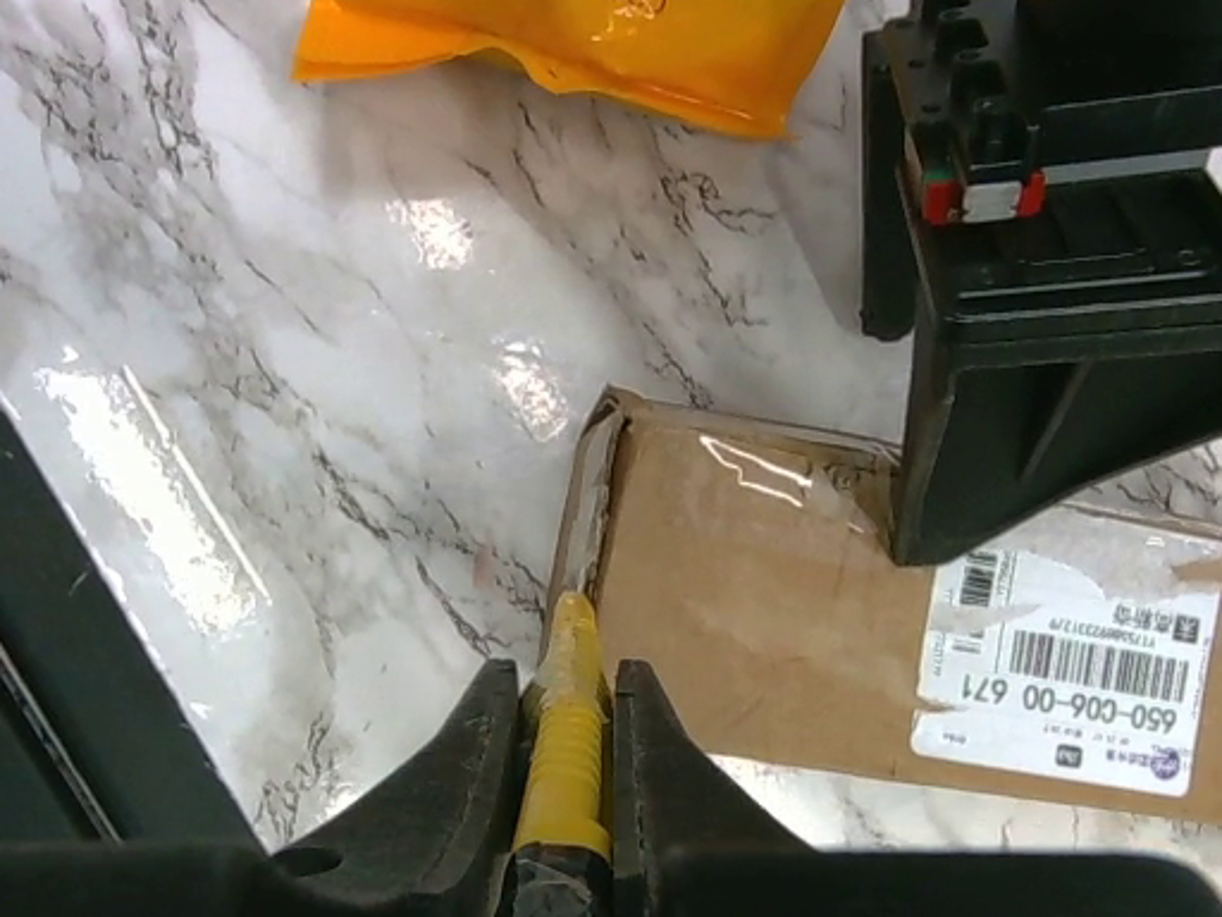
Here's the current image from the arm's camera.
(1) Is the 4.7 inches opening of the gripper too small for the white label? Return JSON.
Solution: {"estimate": false}
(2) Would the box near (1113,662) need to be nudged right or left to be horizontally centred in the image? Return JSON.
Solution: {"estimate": "left"}
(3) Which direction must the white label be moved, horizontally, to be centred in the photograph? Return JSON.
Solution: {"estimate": "left"}
